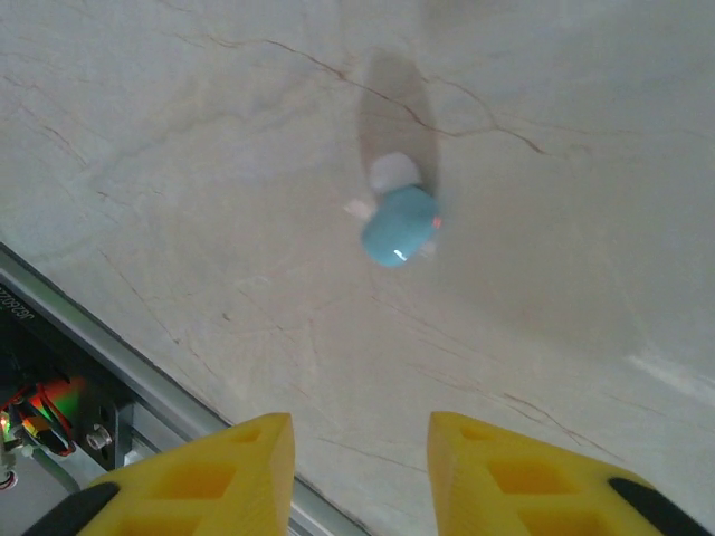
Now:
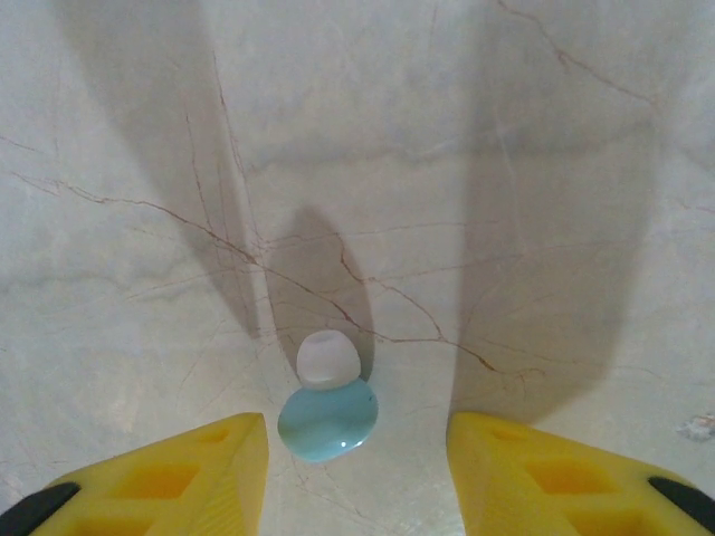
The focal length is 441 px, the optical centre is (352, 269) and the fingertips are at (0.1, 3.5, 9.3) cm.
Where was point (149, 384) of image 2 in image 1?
[259, 209]
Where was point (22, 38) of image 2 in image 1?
out of view
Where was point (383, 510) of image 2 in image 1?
[446, 319]
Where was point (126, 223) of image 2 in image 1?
[250, 62]
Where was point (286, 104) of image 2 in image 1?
out of view
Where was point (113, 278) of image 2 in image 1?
[239, 114]
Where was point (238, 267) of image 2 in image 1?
[331, 86]
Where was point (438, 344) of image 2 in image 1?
[492, 133]
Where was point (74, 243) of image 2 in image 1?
[212, 87]
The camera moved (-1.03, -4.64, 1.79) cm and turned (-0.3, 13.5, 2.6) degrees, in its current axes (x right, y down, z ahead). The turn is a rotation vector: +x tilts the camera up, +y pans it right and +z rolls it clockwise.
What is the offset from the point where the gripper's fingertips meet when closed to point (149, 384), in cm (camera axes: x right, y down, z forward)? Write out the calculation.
In image 1: (259, 209)
Lens distortion: small
With the camera's turn undone = (259, 209) rotated by (0.3, -13.5, -2.6) degrees = (139, 209)
Shift in y = 209 − 384 = -175 px
Pixels from centre = 209 − 269 = -60 px
Depth = (focal length × move down − pixels from centre × move ahead) ÷ shift = (441 × (-4.64) − (-60) × 1.79) ÷ (-175) = (-2046.24 − (-107.4)) ÷ (-175) = -1938.84 ÷ (-175) = 11.1 cm
Right of the camera = (x − centre x) × depth ÷ focal length = (149 − 352) × 11.1 ÷ 441 = -5.1 cm
Down from the camera = (y − centre y) × depth ÷ focal length = (384 − 269) × 11.1 ÷ 441 = 2.9 cm
From the fingertips = (right, down, depth) − fingertips = (-5.1, 2.9, 11.1) − (0.1, 3.5, 9.3) = (-5.2, -0.6, 1.8) cm
Between the fingers? no
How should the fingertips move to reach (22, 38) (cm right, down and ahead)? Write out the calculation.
In image 1: out of view, so can't triangulate
Estimated depth ≈ 8.3 cm
Right of the camera = (x − centre x) × depth ÷ focal length = (22 − 352) × 8.3 ÷ 441 = -6.2 cm
Down from the camera = (y − centre y) × depth ÷ focal length = (38 − 269) × 8.3 ÷ 441 = -4.3 cm
From the fingertips = (right, down, depth) − fingertips = (-6.2, -4.3, 8.3) − (0.1, 3.5, 9.3) = (-6.3, -7.8, -1.0) cm
Between the fingers? no
